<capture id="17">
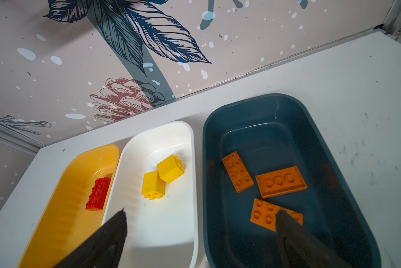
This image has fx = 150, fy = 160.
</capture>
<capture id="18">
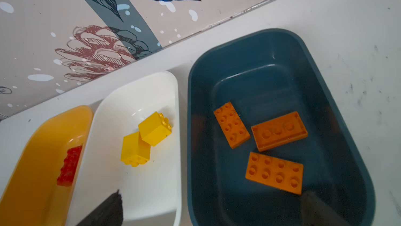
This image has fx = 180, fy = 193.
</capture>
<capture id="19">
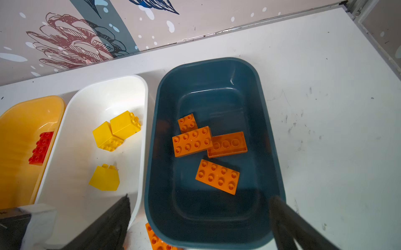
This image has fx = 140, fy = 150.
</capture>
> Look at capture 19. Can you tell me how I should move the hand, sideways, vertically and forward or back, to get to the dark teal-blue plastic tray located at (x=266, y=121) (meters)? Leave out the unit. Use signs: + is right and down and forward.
0.086, -0.008, 0.103
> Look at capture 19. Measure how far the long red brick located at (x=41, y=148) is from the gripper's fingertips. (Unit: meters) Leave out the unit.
0.373
